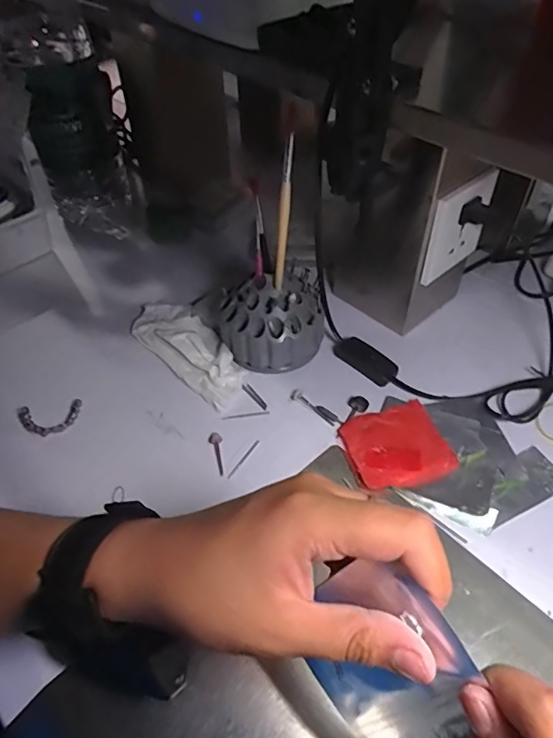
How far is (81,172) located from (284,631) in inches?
23.19

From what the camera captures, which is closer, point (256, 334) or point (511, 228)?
point (256, 334)

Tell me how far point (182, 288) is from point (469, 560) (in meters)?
0.43

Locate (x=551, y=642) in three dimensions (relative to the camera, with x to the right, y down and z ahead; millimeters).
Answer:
(179, 178, 328)

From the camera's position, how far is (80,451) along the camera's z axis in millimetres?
437

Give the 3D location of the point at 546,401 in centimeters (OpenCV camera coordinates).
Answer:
(24.1, 2.9, 45.2)

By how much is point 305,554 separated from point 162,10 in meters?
0.49

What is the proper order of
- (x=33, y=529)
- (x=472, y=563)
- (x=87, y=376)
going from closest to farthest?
1. (x=33, y=529)
2. (x=472, y=563)
3. (x=87, y=376)

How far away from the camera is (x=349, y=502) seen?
0.707ft

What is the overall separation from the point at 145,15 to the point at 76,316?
0.33 metres

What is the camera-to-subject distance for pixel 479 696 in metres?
0.19

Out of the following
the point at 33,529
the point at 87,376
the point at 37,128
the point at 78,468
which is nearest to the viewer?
the point at 33,529

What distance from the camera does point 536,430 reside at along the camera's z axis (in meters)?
0.44

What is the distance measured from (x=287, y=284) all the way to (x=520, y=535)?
0.916ft

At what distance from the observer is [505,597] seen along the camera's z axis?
34.9 centimetres

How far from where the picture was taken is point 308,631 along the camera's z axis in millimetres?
210

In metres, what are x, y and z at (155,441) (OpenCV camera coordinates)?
(-0.105, 0.063, 0.440)

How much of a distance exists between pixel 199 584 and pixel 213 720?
140 mm

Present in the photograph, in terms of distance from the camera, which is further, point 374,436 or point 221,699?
point 374,436

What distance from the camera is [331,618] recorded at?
21.2 centimetres

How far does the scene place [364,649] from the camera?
8.06 inches

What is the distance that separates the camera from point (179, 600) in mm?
220

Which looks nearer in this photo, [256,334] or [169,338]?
[256,334]
